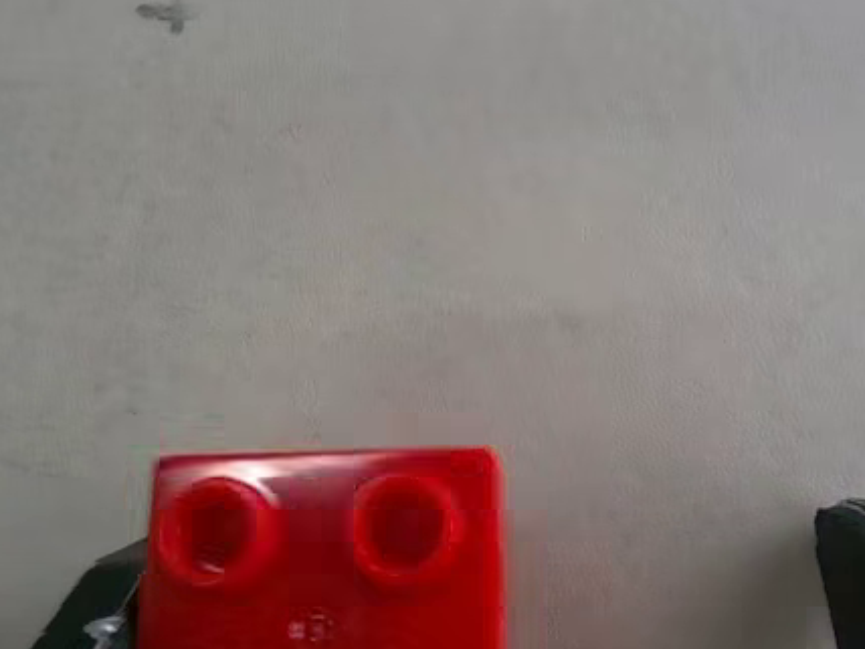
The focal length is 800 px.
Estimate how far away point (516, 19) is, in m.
0.13
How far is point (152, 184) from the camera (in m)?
0.12
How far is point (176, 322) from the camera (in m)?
0.11
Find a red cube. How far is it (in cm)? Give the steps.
Location: (324, 615)
Opposite edges: (137, 643), (501, 637)
Span in pixels = sqrt((501 - 137)^2 + (643 - 637)^2) = 364 px
Physical span: about 3.2 cm
Distance from the camera = focal length * physical span / span in pixels = 800 * 3.2 / 364 = 7.0 cm
